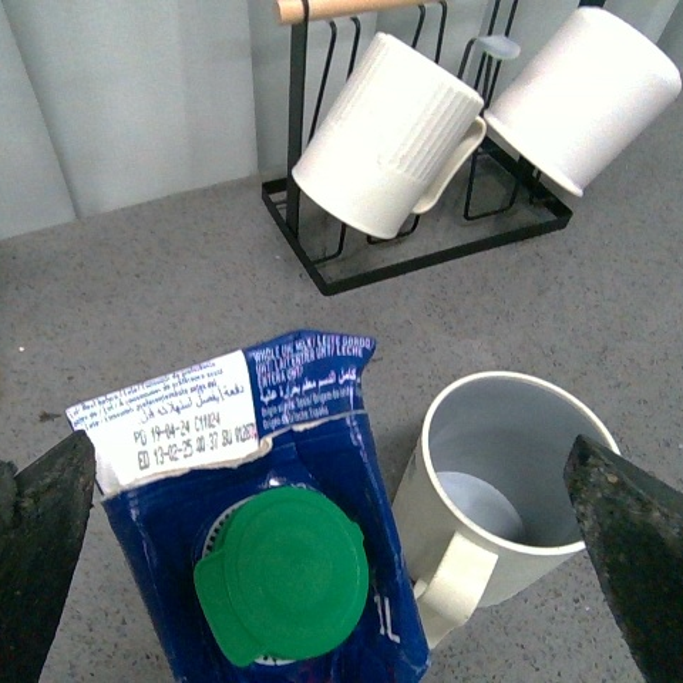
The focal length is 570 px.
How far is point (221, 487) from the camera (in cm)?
11.3
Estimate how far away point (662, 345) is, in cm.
39.1
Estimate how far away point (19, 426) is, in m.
0.347
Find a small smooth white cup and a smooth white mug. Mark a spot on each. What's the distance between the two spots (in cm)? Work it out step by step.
Small smooth white cup: at (403, 124), depth ≈ 31.9 cm
Smooth white mug: at (599, 81), depth ≈ 34.8 cm
Gap across the image ≈ 13.4 cm
Depth gap = 34.8 - 31.9 = 2.9 cm
Total distance = √(gap across the image² + depth gap²) = √(13.4² + 2.9²) = 13.7 cm
